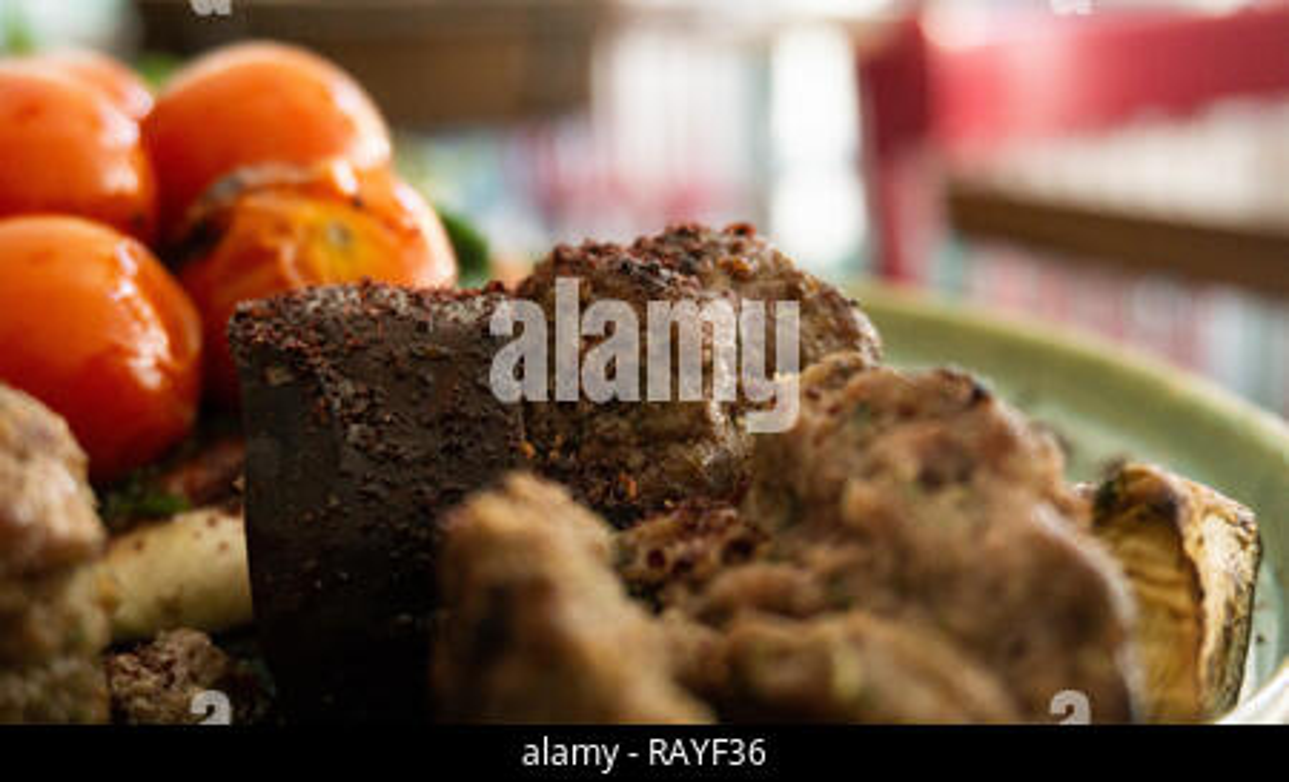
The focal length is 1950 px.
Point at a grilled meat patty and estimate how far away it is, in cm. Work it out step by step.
Location: (935, 534)
Endpoints: (763, 442), (1130, 654)
Size in pixels = √((1130 - 763)² + (654 - 442)²) = 424 px
True size ≈ 3.6 cm
Distance from the camera = focal length · true size / size in pixels = 1950 · 3.6 / 424 = 16.6 cm
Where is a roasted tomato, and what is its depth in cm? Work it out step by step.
Location: (302, 242)
Endpoints: (181, 279), (428, 207)
Size in pixels = √((428 - 181)² + (279 - 207)²) = 257 px
True size ≈ 3.5 cm
Distance from the camera = focal length · true size / size in pixels = 1950 · 3.5 / 257 = 26.6 cm
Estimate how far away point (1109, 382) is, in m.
0.315
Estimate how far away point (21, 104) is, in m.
0.274
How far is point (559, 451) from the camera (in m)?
0.200
